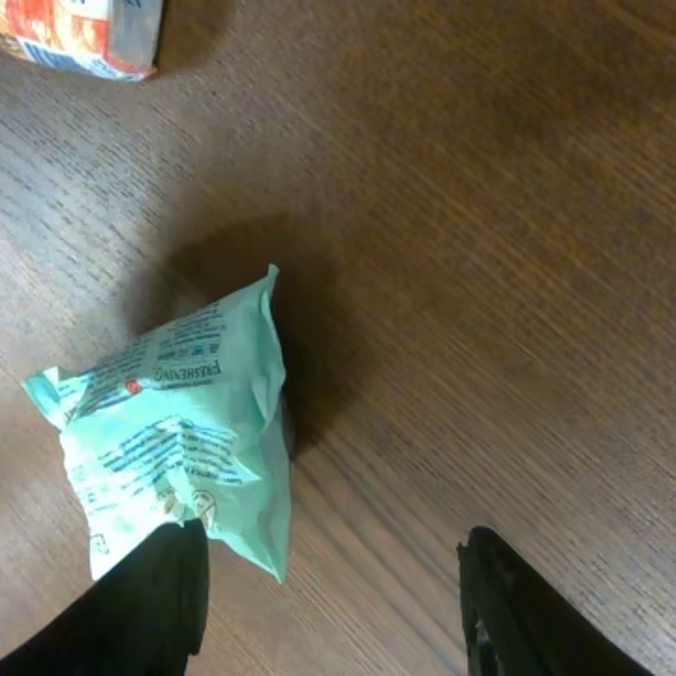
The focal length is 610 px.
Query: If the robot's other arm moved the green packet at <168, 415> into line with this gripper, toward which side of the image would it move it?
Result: right
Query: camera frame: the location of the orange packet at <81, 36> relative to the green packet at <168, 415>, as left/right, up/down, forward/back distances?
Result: left by 2.6 centimetres, up by 11.0 centimetres and forward by 0.0 centimetres
